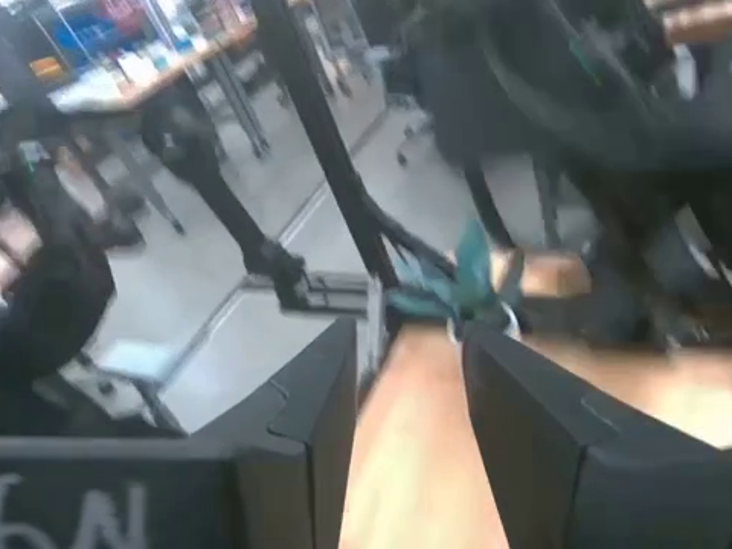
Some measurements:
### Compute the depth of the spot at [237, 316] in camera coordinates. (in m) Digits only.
2.76

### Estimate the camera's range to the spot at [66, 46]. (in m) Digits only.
4.48

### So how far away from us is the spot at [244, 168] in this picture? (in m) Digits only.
4.59

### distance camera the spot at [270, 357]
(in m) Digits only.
2.36

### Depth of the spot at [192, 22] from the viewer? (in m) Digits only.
4.49

